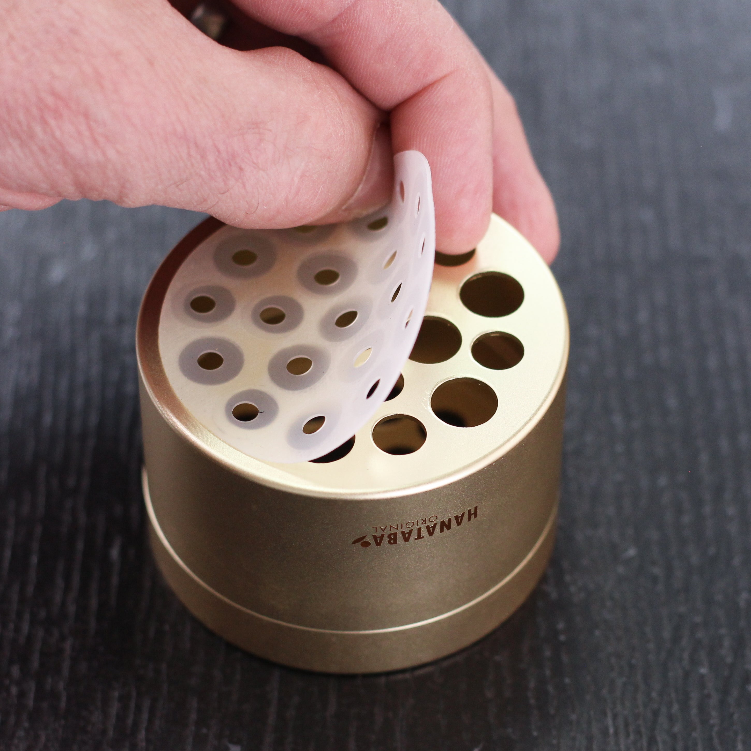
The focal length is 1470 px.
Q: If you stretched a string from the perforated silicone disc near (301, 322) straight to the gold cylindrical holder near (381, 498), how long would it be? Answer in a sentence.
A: The estimated distance from the gold cylindrical holder near (381, 498) to the perforated silicone disc near (301, 322) is 3.7 cm.
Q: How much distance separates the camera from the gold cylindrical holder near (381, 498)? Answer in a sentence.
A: From where the picture was taken, the gold cylindrical holder near (381, 498) is about 20.3 cm away.
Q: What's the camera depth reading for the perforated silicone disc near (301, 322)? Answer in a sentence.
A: The picture puts the perforated silicone disc near (301, 322) at a depth of 22.8 cm.
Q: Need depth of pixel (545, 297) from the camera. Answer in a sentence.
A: Seen from the camera, pixel (545, 297) lies at a depth of 23.0 cm.
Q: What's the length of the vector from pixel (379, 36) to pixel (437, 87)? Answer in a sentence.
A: The Euclidean distance from pixel (379, 36) to pixel (437, 87) measures 1.3 cm.
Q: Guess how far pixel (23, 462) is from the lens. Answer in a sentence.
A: The picture puts pixel (23, 462) at a depth of 26.0 cm.
